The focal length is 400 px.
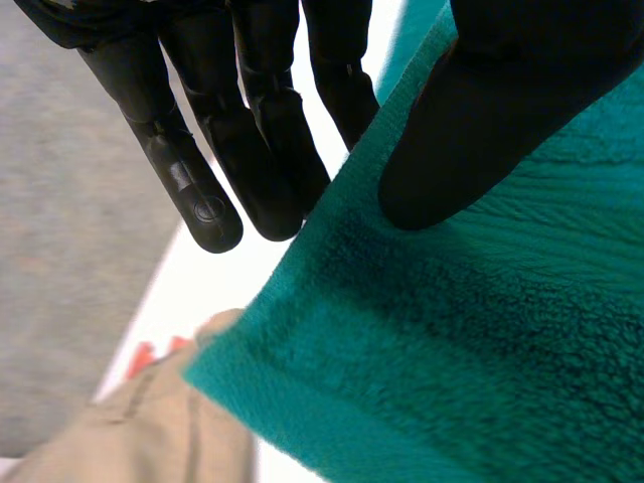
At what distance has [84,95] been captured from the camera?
21.51 inches

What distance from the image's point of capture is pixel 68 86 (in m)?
0.536

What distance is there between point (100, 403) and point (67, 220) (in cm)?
32.9

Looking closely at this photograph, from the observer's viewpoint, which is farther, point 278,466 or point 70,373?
point 70,373

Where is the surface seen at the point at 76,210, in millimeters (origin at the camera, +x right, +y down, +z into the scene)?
(-349, -48, 557)

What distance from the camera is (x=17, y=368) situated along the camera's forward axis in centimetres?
53.8

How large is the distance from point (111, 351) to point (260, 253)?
39.5 centimetres

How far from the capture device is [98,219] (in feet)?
1.879

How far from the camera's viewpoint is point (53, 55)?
1.716 ft

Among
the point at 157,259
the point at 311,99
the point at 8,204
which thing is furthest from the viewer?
the point at 157,259

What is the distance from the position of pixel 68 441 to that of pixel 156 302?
266 millimetres

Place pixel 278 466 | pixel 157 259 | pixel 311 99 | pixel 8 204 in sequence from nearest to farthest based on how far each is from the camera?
1. pixel 278 466
2. pixel 311 99
3. pixel 8 204
4. pixel 157 259

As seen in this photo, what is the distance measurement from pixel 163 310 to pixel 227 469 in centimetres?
31.2

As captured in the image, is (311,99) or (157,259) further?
(157,259)

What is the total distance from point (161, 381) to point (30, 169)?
15.64 inches

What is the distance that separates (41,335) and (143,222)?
8.19 inches

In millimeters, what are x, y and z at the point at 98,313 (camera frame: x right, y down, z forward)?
(-336, 103, 586)

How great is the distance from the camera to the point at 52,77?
525 mm

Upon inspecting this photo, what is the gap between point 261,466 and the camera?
24.0 centimetres

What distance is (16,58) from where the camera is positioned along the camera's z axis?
50.3cm

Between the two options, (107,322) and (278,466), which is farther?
(107,322)

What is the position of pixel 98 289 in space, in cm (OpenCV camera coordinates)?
(-33.4, 6.6, 58.3)

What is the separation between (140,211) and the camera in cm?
60.3
